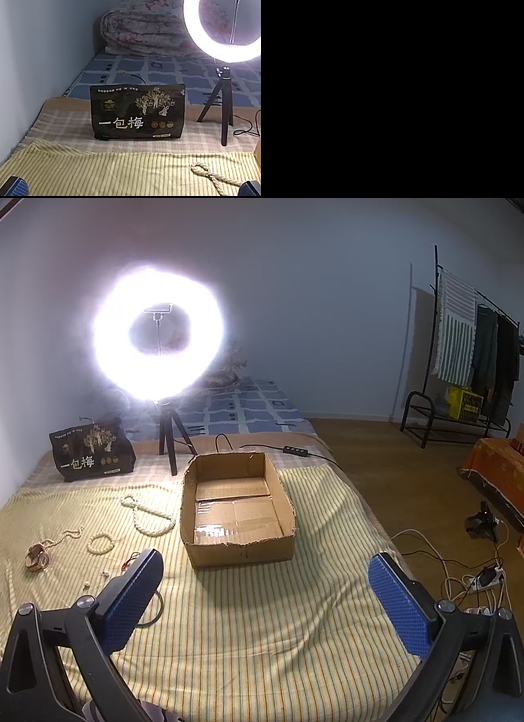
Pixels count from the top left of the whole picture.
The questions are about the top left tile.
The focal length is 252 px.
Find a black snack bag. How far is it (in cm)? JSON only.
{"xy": [137, 112], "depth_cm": 63.6}
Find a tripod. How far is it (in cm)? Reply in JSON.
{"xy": [226, 99], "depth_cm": 63.7}
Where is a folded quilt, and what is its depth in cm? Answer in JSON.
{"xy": [142, 27], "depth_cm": 131.8}
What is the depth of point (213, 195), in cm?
47.9
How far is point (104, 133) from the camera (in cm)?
64.9
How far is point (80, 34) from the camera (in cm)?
111.8
